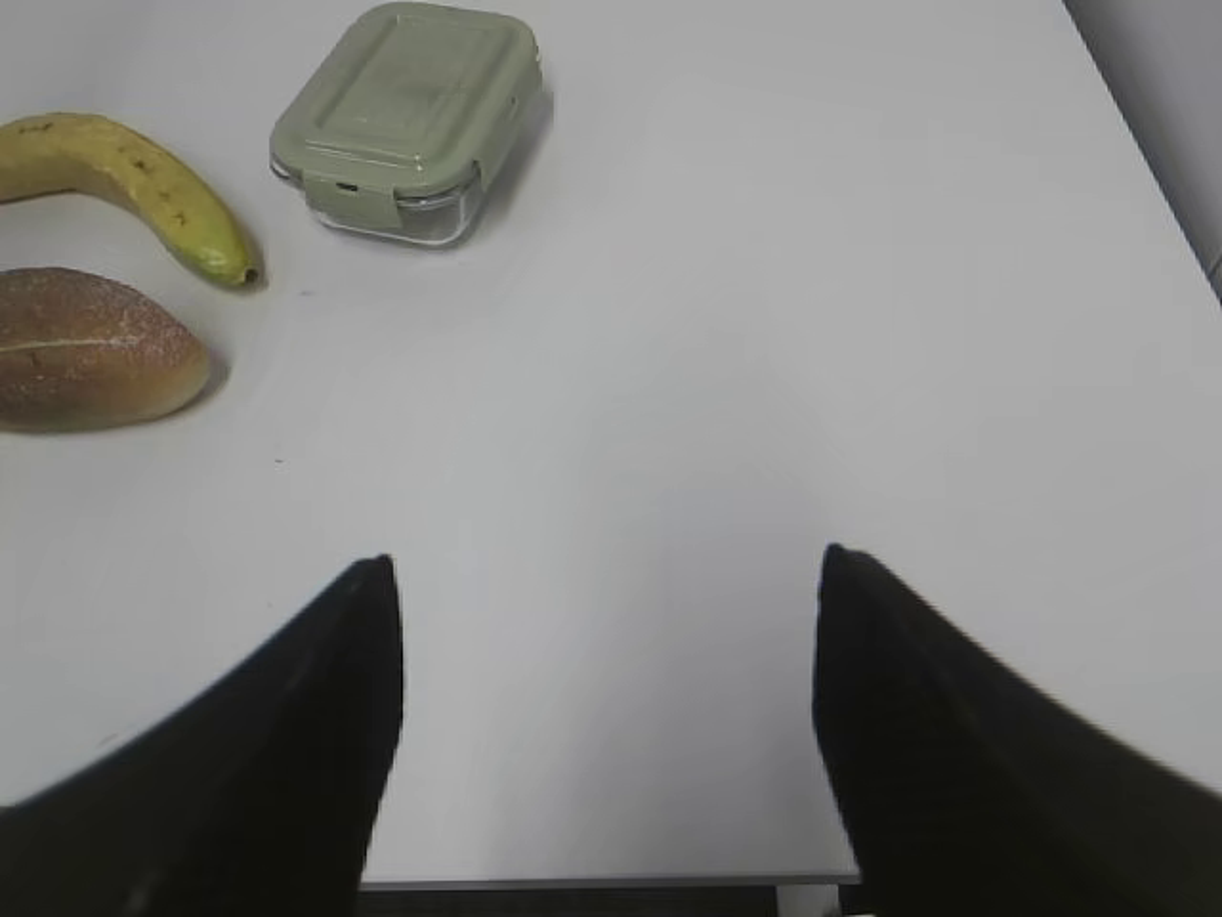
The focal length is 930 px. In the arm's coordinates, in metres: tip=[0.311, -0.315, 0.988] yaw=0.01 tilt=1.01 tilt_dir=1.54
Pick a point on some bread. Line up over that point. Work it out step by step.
Bread: at (96, 348)
Where the gripper would land: (553, 880)
Error right in the picture ≈ -0.187 m
Error up in the picture ≈ 0.192 m
Picture right, in the arm's axes = (cos(yaw), sin(yaw)) = (cos(0.01), sin(0.01)) = (1.000, 0.010)
Picture up, in the arm's axes = (-sin(yaw), cos(yaw)) = (-0.010, 1.000)
Move = error right × picture right + error up × picture up = -0.187 × (1.000, 0.010) + 0.192 × (-0.010, 1.000) = (-0.189, 0.190) m
Goal = tip + move = (0.311, -0.315) + (-0.189, 0.190) = (0.122, -0.125) m
Length of the move = √((-0.189)² + 0.190²) = 0.268 m
Lined up already (within 0.02 m)? 0.268 ≥ 0.02, so no
